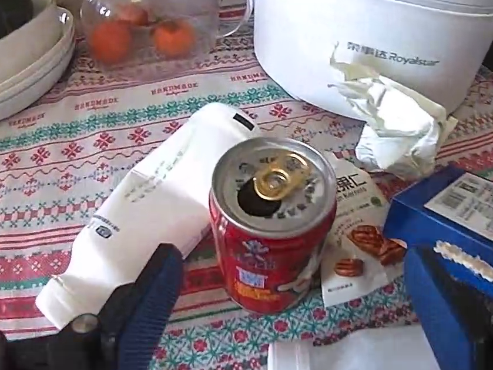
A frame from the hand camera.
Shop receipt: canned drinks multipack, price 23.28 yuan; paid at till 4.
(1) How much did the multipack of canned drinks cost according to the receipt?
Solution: The multipack of canned drinks cost 23.28 yuan.
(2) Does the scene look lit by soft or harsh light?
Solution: Soft light
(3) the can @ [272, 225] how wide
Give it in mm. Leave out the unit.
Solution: 45
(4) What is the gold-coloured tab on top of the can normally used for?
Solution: Opening the can
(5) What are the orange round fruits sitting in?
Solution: They are in a clear container with a handle.
